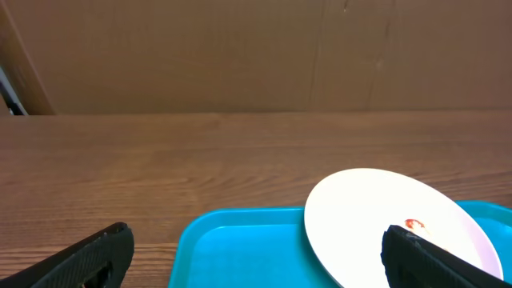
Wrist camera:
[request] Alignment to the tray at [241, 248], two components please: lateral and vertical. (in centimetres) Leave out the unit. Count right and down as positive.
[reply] [-1.7, +15.5]
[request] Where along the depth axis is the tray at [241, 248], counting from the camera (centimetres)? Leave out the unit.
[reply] 28.4
